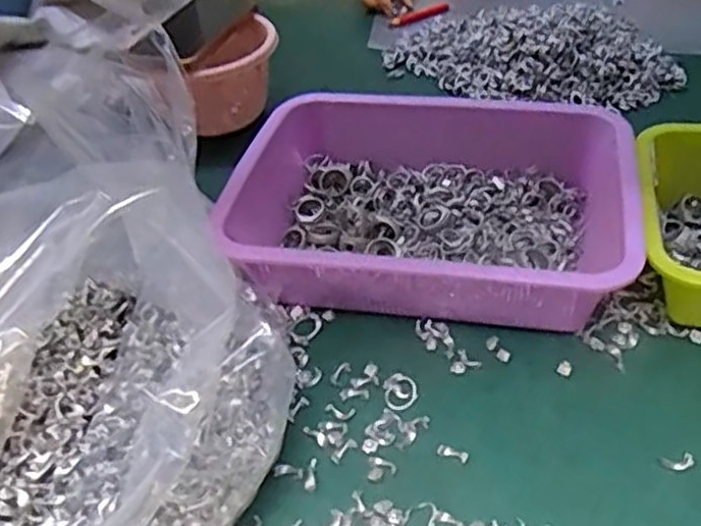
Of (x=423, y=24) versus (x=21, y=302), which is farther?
(x=423, y=24)

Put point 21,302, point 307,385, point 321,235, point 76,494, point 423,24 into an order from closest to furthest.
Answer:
point 21,302 < point 76,494 < point 307,385 < point 321,235 < point 423,24

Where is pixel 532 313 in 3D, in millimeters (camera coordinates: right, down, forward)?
(129, 36, 506)

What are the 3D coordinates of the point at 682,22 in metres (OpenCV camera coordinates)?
(0.412, -0.298, 0.876)

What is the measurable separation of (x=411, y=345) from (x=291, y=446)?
0.115 meters

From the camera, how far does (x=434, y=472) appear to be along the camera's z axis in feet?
1.442

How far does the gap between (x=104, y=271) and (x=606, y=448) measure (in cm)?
34.6

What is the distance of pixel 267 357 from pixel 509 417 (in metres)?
0.162

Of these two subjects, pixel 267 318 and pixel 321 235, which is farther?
pixel 321 235

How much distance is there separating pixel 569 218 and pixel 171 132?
32.4 centimetres

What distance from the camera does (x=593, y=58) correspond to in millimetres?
740

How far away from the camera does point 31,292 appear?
14.30 inches

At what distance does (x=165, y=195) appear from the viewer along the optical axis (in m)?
0.539

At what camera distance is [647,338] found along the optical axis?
0.503 meters

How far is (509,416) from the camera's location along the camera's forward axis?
469 millimetres

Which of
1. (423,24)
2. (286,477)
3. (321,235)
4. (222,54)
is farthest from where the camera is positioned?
(423,24)

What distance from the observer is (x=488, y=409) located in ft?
1.558

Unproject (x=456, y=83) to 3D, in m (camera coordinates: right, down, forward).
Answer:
(0.116, -0.195, 0.779)

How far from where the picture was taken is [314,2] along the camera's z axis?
0.971m

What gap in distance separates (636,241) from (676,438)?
0.127m

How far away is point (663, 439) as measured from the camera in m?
0.442

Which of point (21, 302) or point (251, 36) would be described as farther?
point (251, 36)

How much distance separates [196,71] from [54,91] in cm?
13.4
